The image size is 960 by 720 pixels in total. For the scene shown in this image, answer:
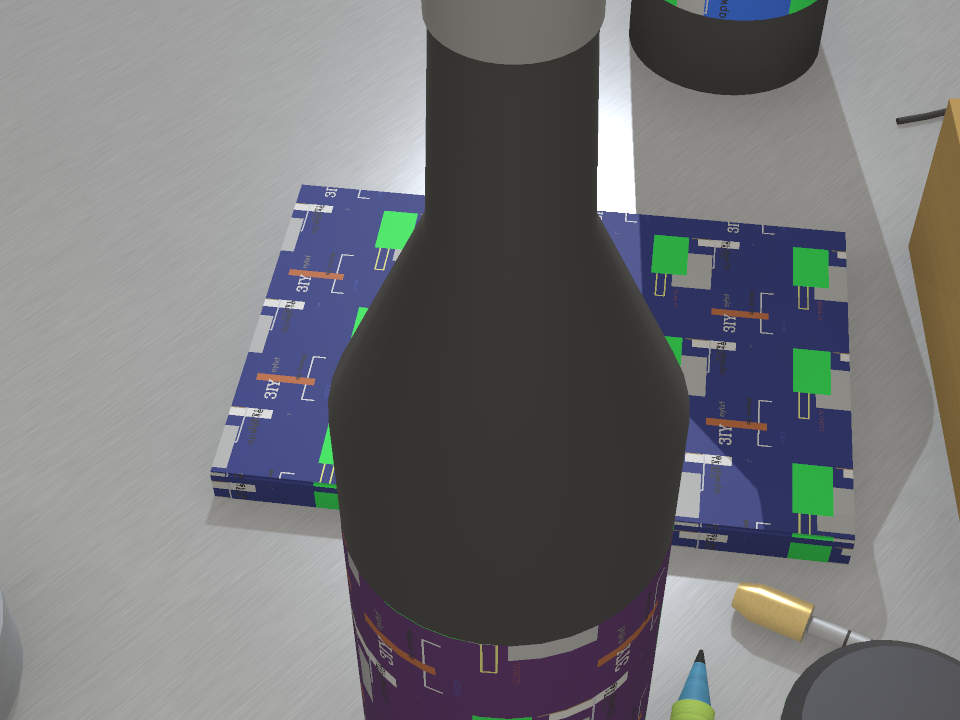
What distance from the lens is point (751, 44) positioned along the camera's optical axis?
2.189ft

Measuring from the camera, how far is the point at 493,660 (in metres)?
0.33

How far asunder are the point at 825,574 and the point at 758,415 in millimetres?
62

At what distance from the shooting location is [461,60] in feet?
0.81

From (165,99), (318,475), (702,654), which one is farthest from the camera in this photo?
(165,99)

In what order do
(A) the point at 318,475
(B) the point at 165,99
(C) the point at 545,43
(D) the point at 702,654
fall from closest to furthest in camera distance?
(C) the point at 545,43 < (D) the point at 702,654 < (A) the point at 318,475 < (B) the point at 165,99

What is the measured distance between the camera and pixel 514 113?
0.820 ft

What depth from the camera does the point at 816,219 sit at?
633 mm

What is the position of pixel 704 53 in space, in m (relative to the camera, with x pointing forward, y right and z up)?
(0.674, 0.098, 0.134)

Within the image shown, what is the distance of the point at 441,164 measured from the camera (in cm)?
26.5

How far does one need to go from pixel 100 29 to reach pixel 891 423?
40.6 centimetres

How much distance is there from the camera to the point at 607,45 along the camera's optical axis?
0.71 m

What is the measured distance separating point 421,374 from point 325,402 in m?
0.27

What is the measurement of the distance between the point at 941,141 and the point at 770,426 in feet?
0.43

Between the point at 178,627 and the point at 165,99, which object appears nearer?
the point at 178,627

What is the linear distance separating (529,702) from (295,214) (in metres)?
0.32

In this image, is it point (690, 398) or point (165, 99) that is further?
point (165, 99)

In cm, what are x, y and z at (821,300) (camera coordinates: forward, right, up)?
(58.4, 12.9, 2.2)

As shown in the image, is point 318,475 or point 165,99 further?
point 165,99

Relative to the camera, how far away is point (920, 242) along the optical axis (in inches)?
23.70

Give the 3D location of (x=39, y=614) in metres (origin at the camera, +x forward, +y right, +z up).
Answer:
(0.508, -0.145, -0.084)

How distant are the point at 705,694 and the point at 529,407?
0.22m

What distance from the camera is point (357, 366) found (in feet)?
1.01
